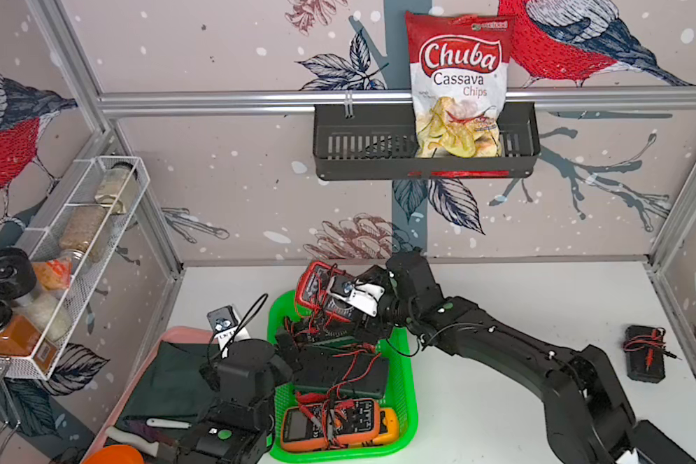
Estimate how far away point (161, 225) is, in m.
1.180
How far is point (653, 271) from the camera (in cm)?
126.6
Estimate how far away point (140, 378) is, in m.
1.020
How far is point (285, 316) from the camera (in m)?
1.030
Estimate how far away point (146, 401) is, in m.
0.986
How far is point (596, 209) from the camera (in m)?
1.199
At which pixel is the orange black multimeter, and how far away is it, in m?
(336, 423), 0.865 m
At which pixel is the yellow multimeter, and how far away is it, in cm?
(388, 434), 89.3 cm
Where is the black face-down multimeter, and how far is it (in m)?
(348, 369), 0.918 m
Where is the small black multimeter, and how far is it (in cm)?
(644, 345), 101.8 cm
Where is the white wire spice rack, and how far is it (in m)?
(97, 196), 0.852 m
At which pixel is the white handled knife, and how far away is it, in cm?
(133, 440), 91.6 cm
